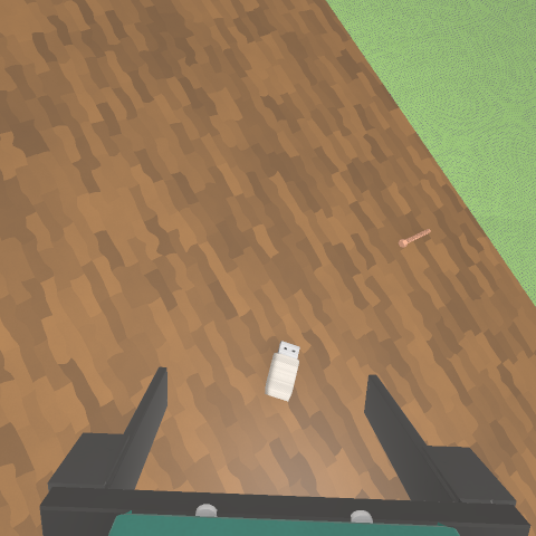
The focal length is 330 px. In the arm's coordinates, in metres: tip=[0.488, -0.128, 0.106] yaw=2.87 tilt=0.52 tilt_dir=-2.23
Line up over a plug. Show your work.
Plug: pixel (283, 372)
Going straight down, the gripper lands at: (228, 377)
Offset right in the picture ≈ 0.035 m
Offset up in the picture ≈ 0.006 m
Picture right, in the arm's axes = (cos(yaw), sin(yaw)) = (cos(2.87), sin(2.87)) = (-0.963, 0.268)
Picture up, in the arm's axes = (-sin(yaw), cos(yaw)) = (-0.268, -0.963)
Move = offset right · picture right + offset up · picture up = 0.035 · (-0.963, 0.268) + 0.006 · (-0.268, -0.963) = (-0.035, 0.004) m
Goal = tip + move = (0.488, -0.128) + (-0.035, 0.004) = (0.453, -0.124) m
Distance to move = √((-0.035)² + 0.004²) = 0.035 m
Lined up before the move (within 0.02 m)? 0.035 ≥ 0.02, so no
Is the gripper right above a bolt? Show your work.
Bolt: pixel (412, 238)
Going straight down, the gripper lands at: (228, 377)
Offset right in the picture ≈ 0.151 m
Offset up in the picture ≈ 0.117 m
Picture right, in the arm's axes = (cos(yaw), sin(yaw)) = (cos(2.87), sin(2.87)) = (-0.963, 0.268)
Picture up, in the arm's axes = (-sin(yaw), cos(yaw)) = (-0.268, -0.963)
Move = offset right · picture right + offset up · picture up = 0.151 · (-0.963, 0.268) + 0.117 · (-0.268, -0.963) = (-0.177, -0.072) m
Goal = tip + move = (0.488, -0.128) + (-0.177, -0.072) = (0.311, -0.200) m
Distance to move = √((-0.177)² + (-0.072)²) = 0.191 m
Lined up (within 0.02 m)? 0.191 ≥ 0.02, so no
